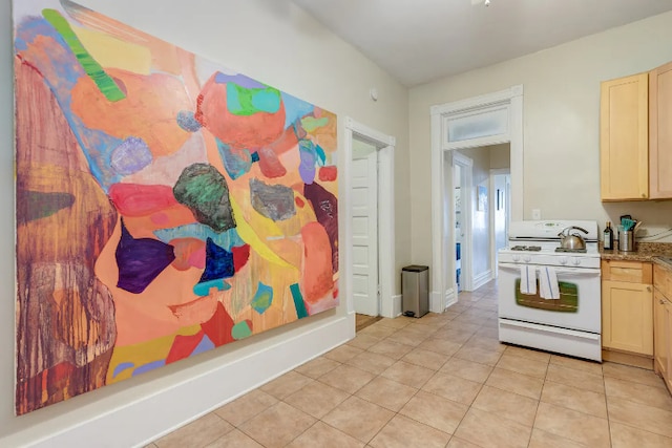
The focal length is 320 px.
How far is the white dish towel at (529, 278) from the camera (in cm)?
296.9
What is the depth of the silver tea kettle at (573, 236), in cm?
304.5
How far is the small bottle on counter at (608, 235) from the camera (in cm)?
304.3
